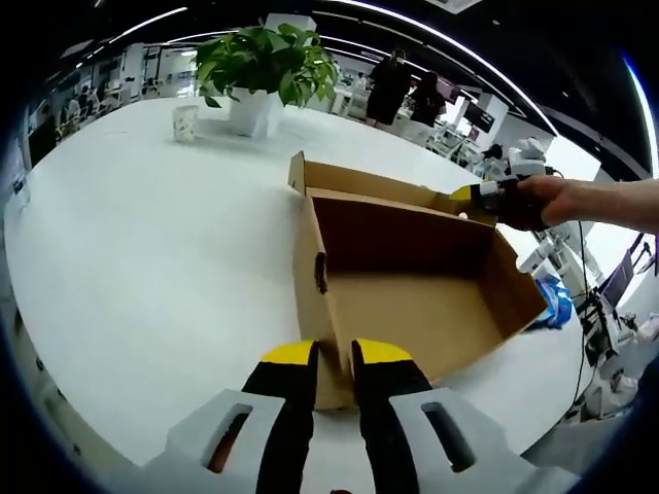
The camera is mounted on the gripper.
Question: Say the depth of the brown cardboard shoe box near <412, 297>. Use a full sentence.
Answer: The camera sees the brown cardboard shoe box near <412, 297> at a depth of 23.3 centimeters.

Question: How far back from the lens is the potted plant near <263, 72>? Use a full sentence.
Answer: The distance between the camera and the potted plant near <263, 72> comes out to 31.9 centimeters.

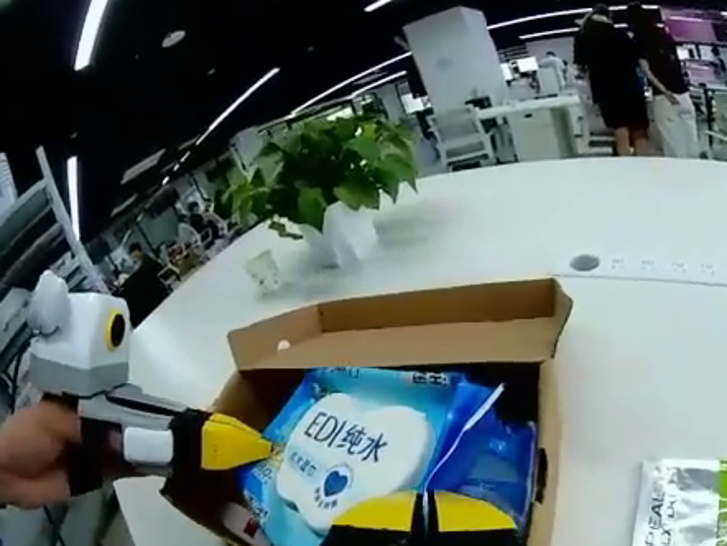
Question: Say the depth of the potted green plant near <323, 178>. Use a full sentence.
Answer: The camera sees the potted green plant near <323, 178> at a depth of 60.1 centimeters.

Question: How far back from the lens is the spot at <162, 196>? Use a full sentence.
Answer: The distance between the camera and the spot at <162, 196> comes out to 529.8 centimeters.

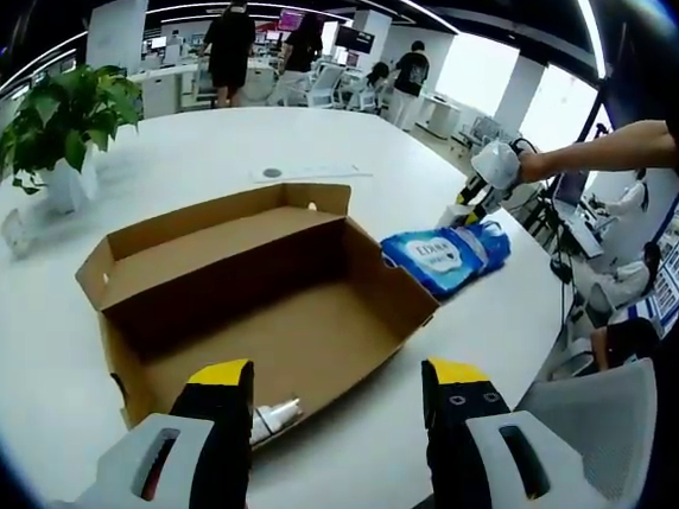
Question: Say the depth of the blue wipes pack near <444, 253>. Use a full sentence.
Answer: The camera sees the blue wipes pack near <444, 253> at a depth of 38.8 centimeters.

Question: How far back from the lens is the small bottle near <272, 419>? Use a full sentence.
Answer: The distance between the camera and the small bottle near <272, 419> comes out to 18.1 centimeters.

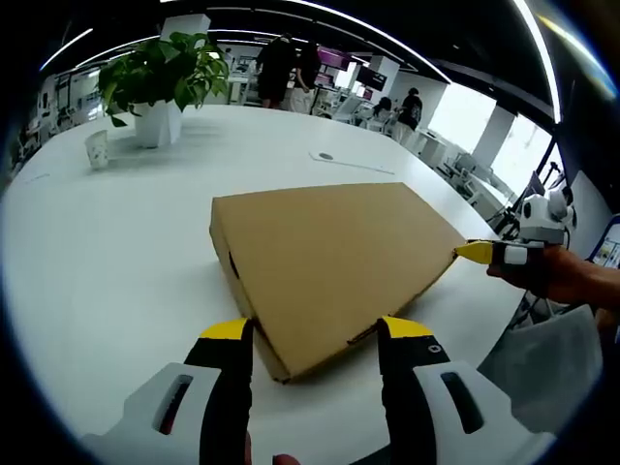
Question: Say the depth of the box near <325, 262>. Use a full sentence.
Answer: The camera sees the box near <325, 262> at a depth of 14.3 centimeters.

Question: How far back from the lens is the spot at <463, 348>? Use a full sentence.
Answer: The distance between the camera and the spot at <463, 348> comes out to 21.5 centimeters.

